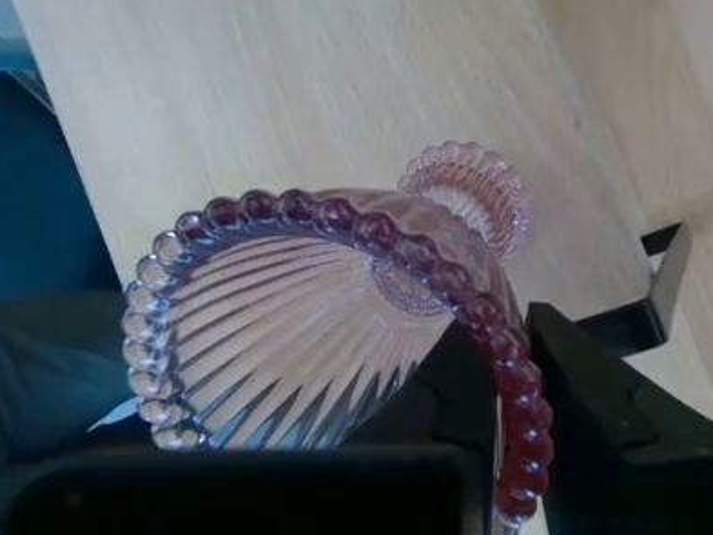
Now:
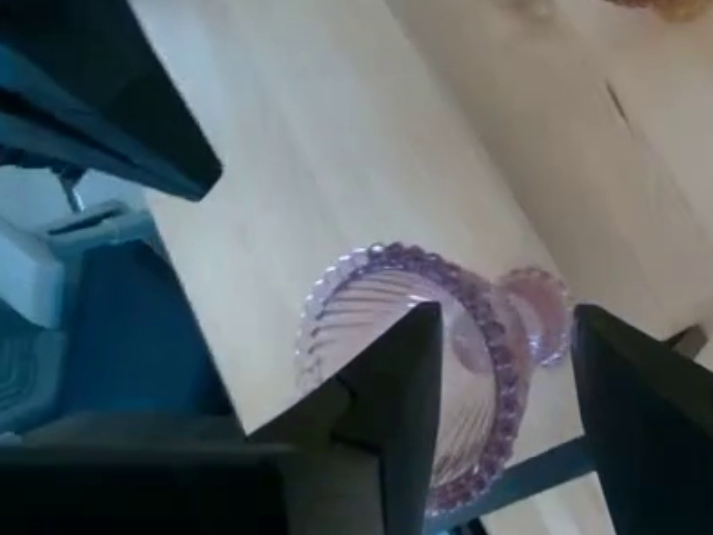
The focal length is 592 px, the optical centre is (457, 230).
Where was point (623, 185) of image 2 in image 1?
[625, 52]
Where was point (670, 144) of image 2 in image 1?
[692, 8]
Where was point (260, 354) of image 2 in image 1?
[149, 183]
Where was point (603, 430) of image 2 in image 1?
on the gripper
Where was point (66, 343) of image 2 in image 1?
out of view
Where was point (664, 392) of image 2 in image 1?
on the gripper
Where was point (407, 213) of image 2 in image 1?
[384, 0]
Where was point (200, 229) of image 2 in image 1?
[75, 3]
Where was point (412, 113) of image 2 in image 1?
out of view
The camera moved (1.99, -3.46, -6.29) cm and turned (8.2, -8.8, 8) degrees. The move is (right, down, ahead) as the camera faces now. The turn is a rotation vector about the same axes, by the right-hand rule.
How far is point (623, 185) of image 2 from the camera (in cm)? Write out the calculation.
In image 1: (625, 52)
Lens distortion: small
Without the rotation = (625, 52) rotated by (-8.2, 8.8, -8) degrees = (699, 106)
Disparity in y = 106 − 185 = -79 px
Pixels from centre = 106 − 230 = -124 px
Depth = (focal length × move down − pixels from centre × move ahead) / disparity = (592 × (-3.46) − (-124) × (-6.29)) / (-79) = (-2048.32 − 779.96) / (-79) = -2828.28 / (-79) = 35.8 cm
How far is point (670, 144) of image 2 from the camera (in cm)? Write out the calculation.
In image 1: (692, 8)
Lens distortion: small
Without the rotation = (692, 8) rotated by (-8.2, 8.8, -8) degrees = (761, 51)
Disparity in y = 51 − 144 = -93 px
Pixels from centre = 51 − 230 = -179 px
Depth = (focal length × move down − pixels from centre × move ahead) / disparity = (592 × (-3.46) − (-179) × (-6.29)) / (-93) = (-2048.32 − 1125.91) / (-93) = -3174.23 / (-93) = 34.1 cm
